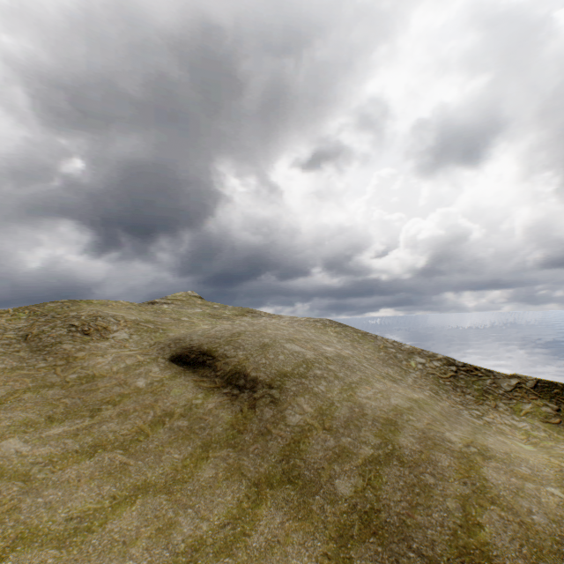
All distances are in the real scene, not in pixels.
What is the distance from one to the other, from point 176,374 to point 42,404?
6443 millimetres

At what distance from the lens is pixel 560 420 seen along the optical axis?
23.3m

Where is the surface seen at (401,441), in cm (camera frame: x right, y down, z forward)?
(513, 683, 1211)

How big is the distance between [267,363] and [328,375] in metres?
3.96

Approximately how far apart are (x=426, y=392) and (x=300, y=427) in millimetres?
16737

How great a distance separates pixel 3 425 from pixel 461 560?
16794mm

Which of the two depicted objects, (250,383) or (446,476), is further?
(250,383)

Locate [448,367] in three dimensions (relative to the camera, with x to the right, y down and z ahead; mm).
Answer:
(17801, 9113, 30219)

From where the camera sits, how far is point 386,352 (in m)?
31.9

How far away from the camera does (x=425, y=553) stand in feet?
26.5

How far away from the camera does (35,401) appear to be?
1350cm

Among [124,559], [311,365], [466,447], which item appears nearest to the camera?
[124,559]

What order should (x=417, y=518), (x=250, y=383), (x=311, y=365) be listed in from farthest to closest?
(x=311, y=365), (x=250, y=383), (x=417, y=518)

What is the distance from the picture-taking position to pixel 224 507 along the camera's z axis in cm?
938

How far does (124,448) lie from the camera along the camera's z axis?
37.4ft

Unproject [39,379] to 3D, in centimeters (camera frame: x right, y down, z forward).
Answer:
(-1329, 533, 1544)

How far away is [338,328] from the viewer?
37.1 m

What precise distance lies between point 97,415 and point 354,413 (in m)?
12.3

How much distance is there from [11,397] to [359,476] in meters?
16.0

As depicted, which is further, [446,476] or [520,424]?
[520,424]

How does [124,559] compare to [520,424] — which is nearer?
[124,559]

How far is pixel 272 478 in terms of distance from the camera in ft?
34.5

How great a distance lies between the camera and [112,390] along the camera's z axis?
15352 mm
